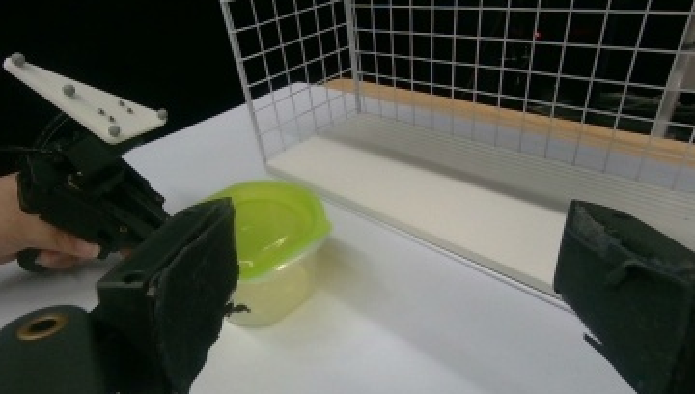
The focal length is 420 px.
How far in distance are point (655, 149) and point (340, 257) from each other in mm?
329

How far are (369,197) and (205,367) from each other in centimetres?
19.1

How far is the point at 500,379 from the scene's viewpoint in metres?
0.231

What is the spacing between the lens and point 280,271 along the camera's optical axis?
258mm

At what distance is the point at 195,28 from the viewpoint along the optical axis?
68.2 cm

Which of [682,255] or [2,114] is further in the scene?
[2,114]

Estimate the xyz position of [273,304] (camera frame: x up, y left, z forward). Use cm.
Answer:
(-7.1, 4.9, 27.8)

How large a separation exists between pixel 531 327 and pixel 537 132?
272 millimetres

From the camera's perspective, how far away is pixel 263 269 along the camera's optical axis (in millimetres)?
251

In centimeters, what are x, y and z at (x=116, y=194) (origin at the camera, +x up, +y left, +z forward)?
(0.2, 17.1, 31.2)

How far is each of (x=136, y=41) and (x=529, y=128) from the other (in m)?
0.567

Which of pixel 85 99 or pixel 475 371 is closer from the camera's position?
pixel 475 371

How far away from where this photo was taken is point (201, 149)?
53.9cm

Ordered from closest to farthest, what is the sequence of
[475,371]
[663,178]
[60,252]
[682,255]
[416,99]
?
[682,255]
[475,371]
[60,252]
[663,178]
[416,99]

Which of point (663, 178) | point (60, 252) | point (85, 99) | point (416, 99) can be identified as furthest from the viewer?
point (416, 99)

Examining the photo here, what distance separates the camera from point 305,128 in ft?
1.793

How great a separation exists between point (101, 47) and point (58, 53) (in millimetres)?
53

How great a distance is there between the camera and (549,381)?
227mm

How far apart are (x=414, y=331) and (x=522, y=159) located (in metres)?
0.218

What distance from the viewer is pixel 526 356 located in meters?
0.241

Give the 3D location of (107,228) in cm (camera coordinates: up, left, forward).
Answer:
(-2.2, 16.2, 28.4)

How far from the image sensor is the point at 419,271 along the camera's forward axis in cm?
31.1

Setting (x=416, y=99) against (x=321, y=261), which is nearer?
(x=321, y=261)
